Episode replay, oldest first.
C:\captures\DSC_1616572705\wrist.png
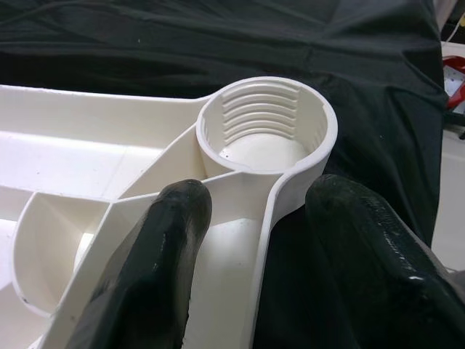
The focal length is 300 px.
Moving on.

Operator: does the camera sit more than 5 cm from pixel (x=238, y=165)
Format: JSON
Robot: {"value": true}
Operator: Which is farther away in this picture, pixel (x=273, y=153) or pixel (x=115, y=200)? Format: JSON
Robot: {"value": "pixel (x=273, y=153)"}
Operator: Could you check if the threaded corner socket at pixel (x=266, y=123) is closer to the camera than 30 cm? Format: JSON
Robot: {"value": true}
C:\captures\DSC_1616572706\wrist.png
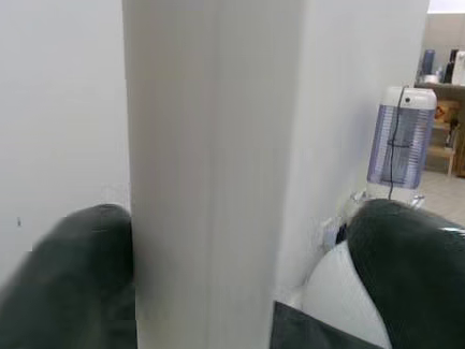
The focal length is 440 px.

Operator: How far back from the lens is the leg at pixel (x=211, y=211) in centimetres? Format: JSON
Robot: {"value_cm": 8.0}
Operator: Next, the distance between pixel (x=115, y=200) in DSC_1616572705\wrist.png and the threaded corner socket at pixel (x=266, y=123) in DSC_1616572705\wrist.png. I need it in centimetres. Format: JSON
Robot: {"value_cm": 8.9}
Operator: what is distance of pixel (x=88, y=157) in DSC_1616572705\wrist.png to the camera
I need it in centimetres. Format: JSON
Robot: {"value_cm": 18.3}
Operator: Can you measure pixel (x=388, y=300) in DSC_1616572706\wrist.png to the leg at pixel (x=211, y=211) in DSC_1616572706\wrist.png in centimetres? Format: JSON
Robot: {"value_cm": 3.6}
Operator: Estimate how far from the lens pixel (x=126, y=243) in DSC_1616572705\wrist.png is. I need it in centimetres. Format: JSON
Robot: {"value_cm": 6.4}
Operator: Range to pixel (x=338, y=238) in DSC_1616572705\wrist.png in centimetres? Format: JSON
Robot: {"value_cm": 7.8}
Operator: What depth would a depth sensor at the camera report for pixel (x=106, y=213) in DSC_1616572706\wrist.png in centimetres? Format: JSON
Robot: {"value_cm": 9.1}
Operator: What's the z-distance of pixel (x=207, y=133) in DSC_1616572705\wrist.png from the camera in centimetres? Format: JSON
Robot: {"value_cm": 14.5}
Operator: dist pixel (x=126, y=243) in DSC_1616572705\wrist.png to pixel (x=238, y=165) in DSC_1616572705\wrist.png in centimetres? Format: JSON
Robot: {"value_cm": 6.0}
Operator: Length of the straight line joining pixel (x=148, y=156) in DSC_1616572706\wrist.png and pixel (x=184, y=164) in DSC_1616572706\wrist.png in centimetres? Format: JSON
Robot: {"value_cm": 0.7}
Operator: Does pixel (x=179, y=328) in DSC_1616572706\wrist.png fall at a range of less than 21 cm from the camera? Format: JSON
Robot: {"value": true}
